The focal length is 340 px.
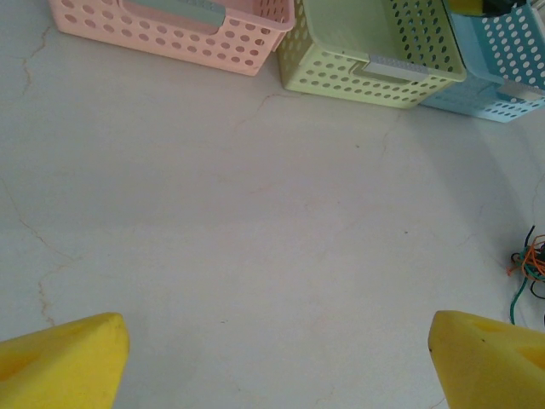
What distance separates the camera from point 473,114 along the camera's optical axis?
49.5 cm

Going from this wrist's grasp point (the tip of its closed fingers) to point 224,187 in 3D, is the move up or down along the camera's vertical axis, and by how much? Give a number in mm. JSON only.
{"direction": "up", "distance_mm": 51}

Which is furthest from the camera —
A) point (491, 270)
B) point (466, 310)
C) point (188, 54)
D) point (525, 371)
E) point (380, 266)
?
point (491, 270)

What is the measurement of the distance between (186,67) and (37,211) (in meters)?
0.194

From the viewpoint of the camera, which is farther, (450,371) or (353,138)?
(353,138)

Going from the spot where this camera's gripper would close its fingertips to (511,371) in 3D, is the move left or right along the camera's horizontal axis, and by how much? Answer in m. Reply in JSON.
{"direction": "right", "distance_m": 0.044}

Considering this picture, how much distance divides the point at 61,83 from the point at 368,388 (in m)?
0.386

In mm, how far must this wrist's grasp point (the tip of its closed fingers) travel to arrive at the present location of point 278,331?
210

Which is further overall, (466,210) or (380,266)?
(466,210)

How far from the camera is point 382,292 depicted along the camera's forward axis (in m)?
0.342

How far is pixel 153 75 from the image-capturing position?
32.5 cm

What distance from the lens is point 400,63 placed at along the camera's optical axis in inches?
13.43

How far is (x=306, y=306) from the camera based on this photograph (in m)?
0.307

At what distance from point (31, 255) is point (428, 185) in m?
0.417

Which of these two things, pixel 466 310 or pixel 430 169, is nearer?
pixel 466 310

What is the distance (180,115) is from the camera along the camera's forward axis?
32.2cm

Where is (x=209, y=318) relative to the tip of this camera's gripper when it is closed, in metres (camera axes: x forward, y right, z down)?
(0.179, -0.054, 0.058)

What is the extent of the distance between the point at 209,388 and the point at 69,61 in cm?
30.4

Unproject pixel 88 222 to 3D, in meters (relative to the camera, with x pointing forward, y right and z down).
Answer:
(0.262, -0.145, 0.015)

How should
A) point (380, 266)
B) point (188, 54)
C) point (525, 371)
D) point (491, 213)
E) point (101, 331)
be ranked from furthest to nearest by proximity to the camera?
point (491, 213), point (380, 266), point (188, 54), point (101, 331), point (525, 371)

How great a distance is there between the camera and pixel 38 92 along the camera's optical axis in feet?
0.916

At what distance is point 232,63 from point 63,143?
17.6 centimetres

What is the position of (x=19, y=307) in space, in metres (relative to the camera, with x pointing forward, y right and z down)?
(0.229, -0.175, 0.071)

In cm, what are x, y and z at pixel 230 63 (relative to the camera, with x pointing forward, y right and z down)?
(34.3, -4.4, -14.4)

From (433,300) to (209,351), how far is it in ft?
0.809

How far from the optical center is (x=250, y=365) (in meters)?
0.272

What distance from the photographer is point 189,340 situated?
0.262 m
